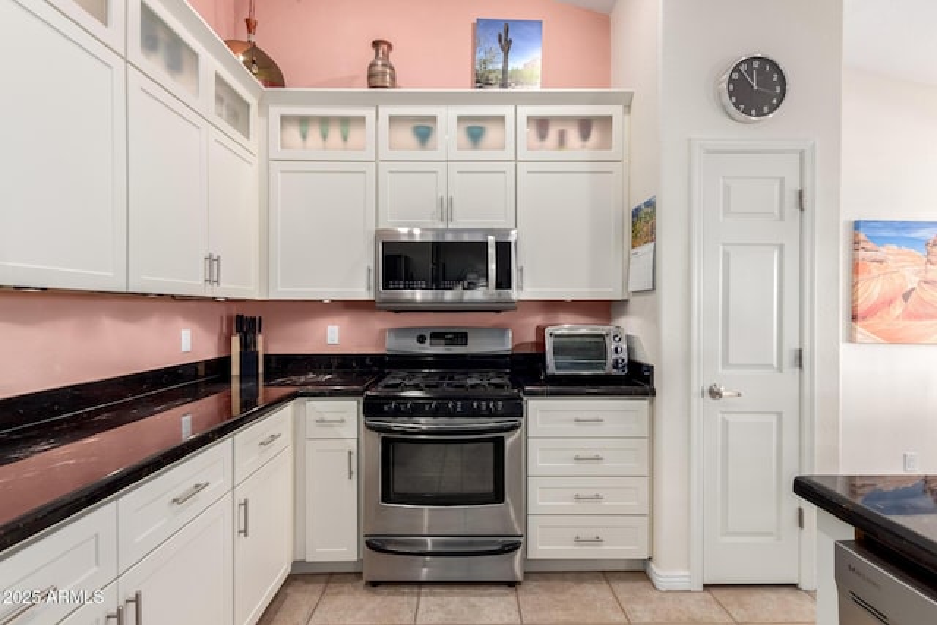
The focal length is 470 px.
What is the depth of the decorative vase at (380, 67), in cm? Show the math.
Endpoints: (382, 38), (381, 88)
Physical size ≈ 29.3 cm
Apparent size = √((382 - 381)² + (88 - 38)²) = 50 px
Distance = focal length · physical size / apparent size = 470 · 29.3 / 50 = 275.4 cm
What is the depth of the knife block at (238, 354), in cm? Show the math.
Endpoints: (258, 333), (258, 377)
Physical size ≈ 26.0 cm
Apparent size = 377 - 333 = 44 px
Distance = focal length · physical size / apparent size = 470 · 26.0 / 44 = 277.7 cm
